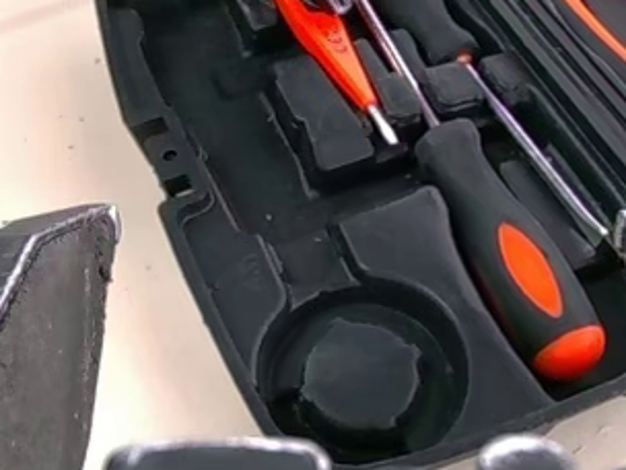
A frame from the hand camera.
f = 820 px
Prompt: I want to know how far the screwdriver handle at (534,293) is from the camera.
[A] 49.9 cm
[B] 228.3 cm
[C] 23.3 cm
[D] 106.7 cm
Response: C

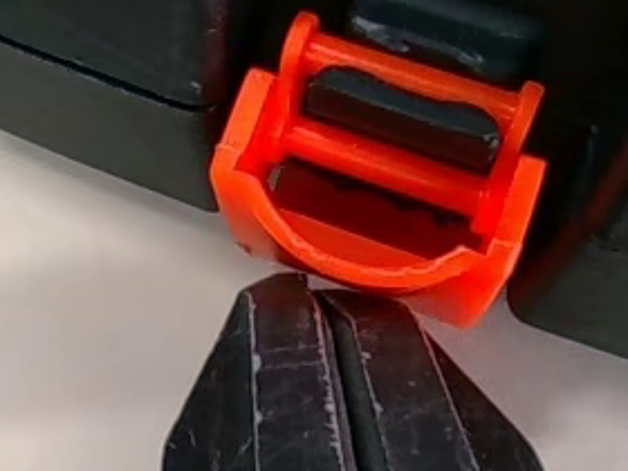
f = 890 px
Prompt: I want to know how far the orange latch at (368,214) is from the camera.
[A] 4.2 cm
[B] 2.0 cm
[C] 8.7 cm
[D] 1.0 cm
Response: C

